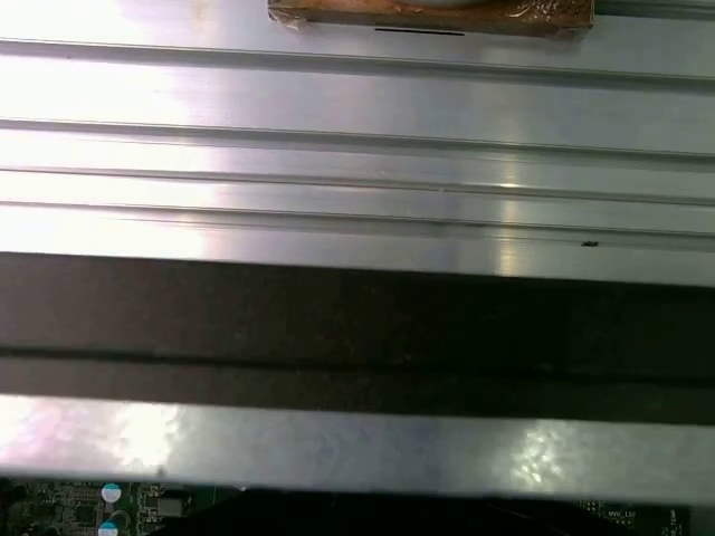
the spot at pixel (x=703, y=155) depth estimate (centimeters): 22.2
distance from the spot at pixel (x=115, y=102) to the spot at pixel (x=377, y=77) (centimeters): 13.0
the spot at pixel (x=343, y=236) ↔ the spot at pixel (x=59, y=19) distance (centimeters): 17.6
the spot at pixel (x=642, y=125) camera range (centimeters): 22.3
